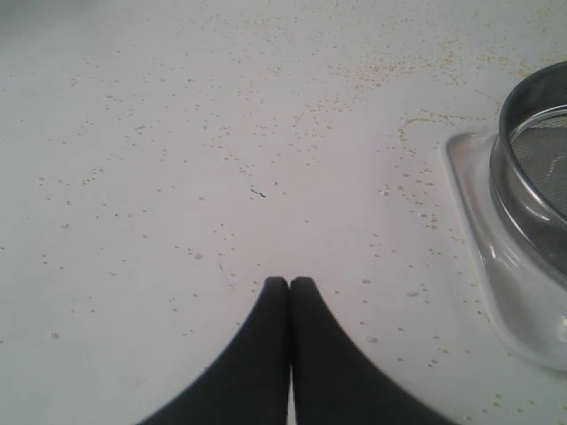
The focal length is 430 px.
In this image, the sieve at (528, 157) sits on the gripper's right.
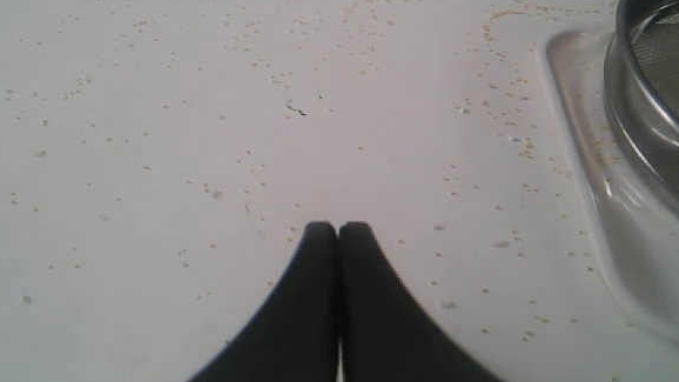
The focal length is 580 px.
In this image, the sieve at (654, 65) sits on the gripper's right.
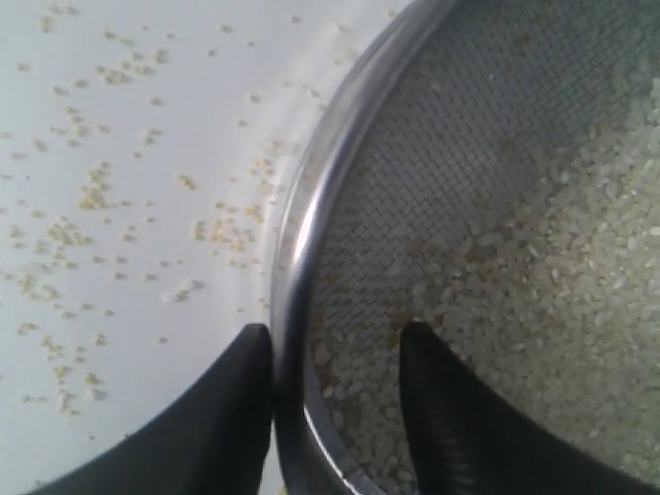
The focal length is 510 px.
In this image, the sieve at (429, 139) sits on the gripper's right.
